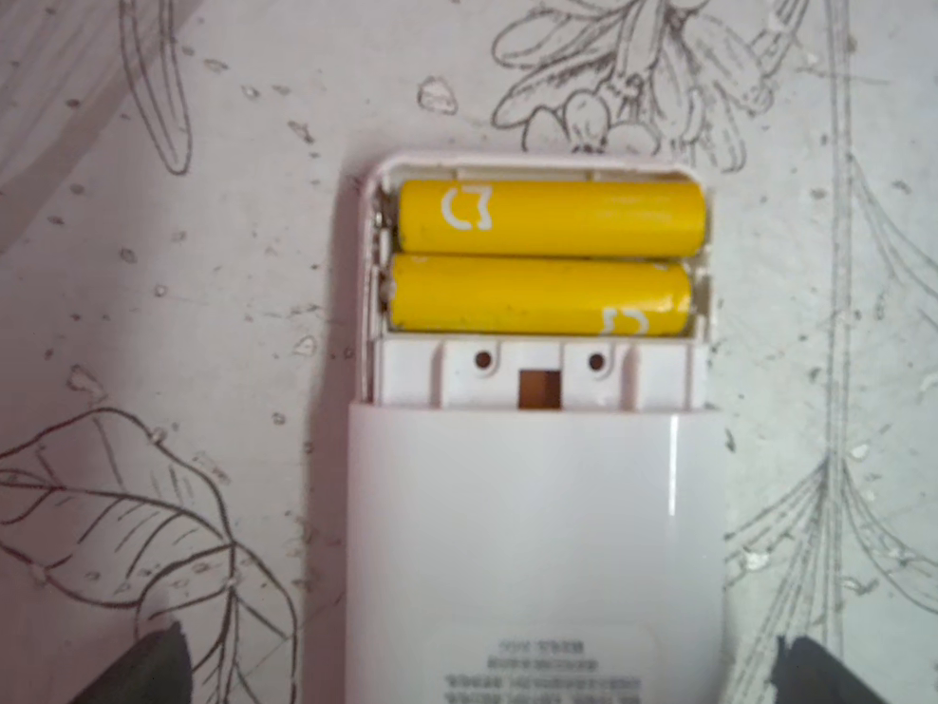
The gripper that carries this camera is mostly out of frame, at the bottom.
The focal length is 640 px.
1. Tell me the gap between the fingertips and the yellow battery near [446, 293].
2.1 in
